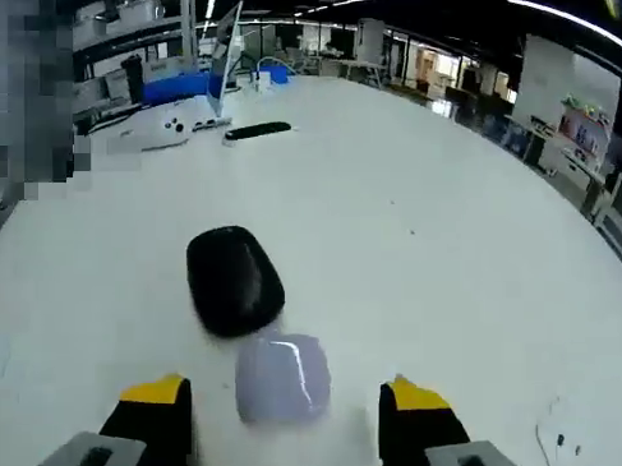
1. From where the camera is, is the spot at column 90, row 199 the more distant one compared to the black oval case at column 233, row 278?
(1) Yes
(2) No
1
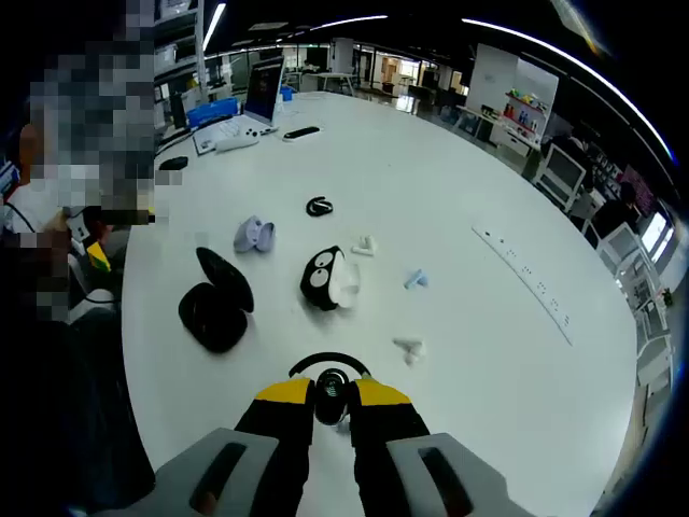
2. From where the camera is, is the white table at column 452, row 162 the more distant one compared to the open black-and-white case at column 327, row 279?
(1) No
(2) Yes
2
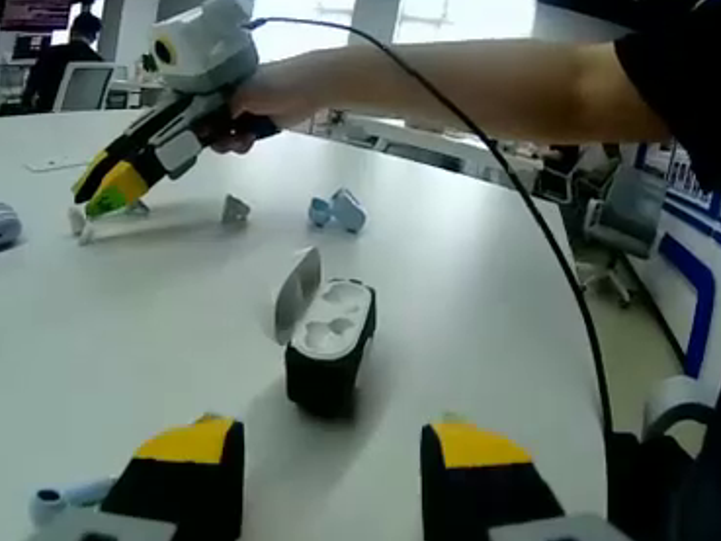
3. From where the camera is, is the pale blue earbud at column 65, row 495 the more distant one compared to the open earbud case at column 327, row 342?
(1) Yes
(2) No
2
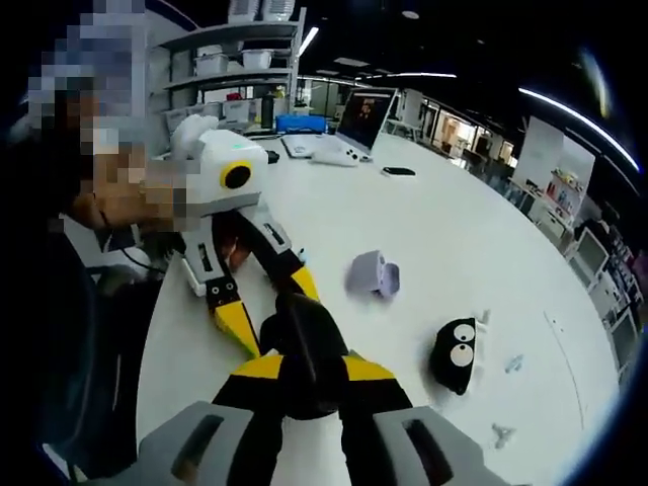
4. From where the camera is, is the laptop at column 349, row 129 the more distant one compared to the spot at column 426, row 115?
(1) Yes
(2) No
2
